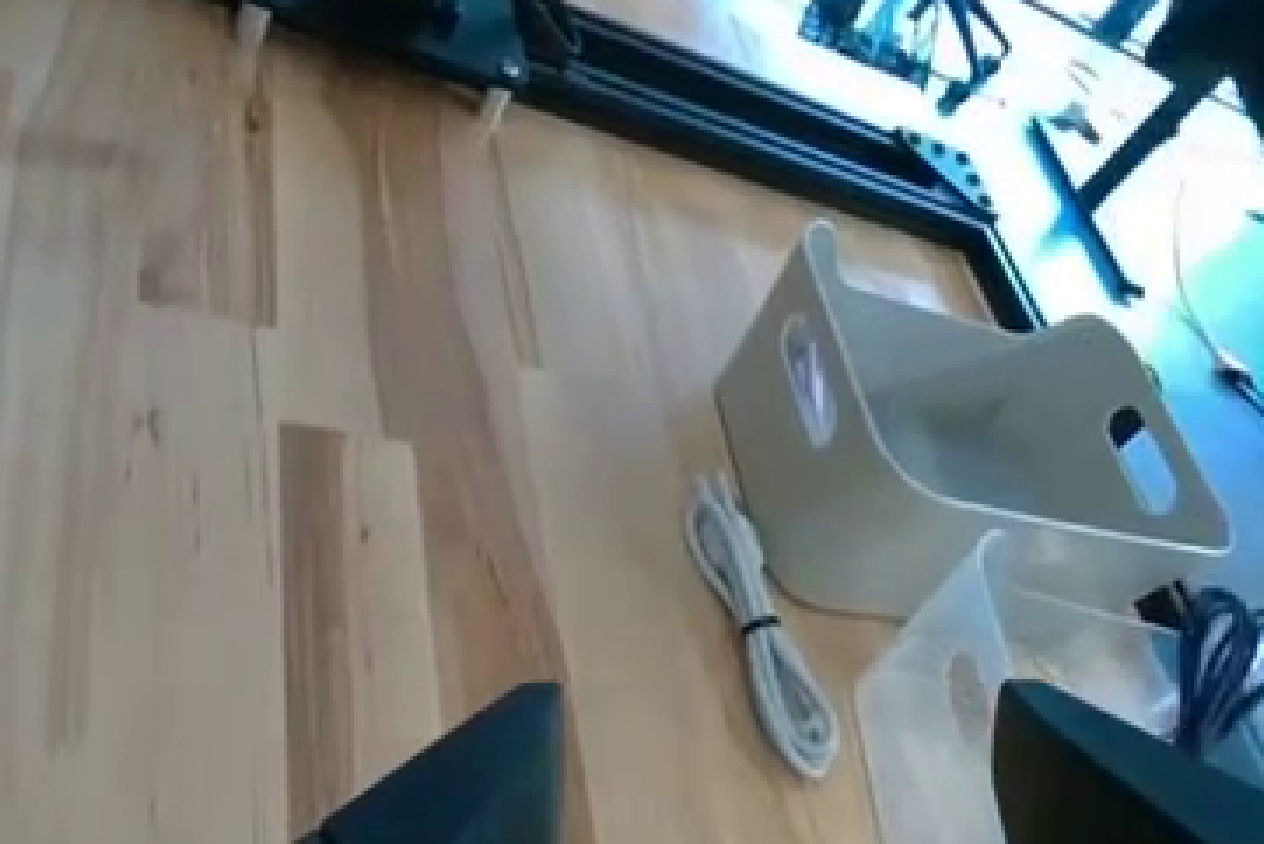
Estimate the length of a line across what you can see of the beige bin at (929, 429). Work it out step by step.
Physical span ≈ 22.0 cm
Edges: (719, 379), (1215, 553)
Span in pixels = sqrt((1215 - 719)^2 + (553 - 379)^2) = 526 px
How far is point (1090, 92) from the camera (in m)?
3.89
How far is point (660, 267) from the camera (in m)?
0.52
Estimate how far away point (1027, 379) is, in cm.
55.1
